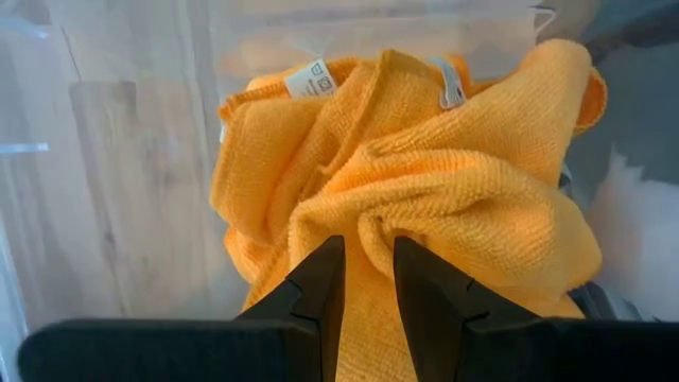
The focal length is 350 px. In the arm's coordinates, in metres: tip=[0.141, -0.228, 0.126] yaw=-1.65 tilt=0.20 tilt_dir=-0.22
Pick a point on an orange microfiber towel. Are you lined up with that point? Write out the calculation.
Orange microfiber towel: pixel (362, 165)
Spot straight below the gripper: (373, 254)
Error right in the picture ≈ -0.002 m
Error up in the picture ≈ 0.028 m
Picture right, in the arm's axes = (cos(yaw), sin(yaw)) = (cos(-1.65), sin(-1.65)) = (-0.079, -0.997)
Picture up, in the arm's axes = (-sin(yaw), cos(yaw)) = (0.997, -0.079)
Move = error right × picture right + error up × picture up = -0.002 × (-0.079, -0.997) + 0.028 × (0.997, -0.079) = (0.028, 0.000) m
Target = tip + move = (0.141, -0.228) + (0.028, 0.000) = (0.169, -0.228) m
Distance to move = √(0.028² + 0.000²) = 0.028 m
Lined up (within 0.02 m)? 0.028 ≥ 0.02, so no
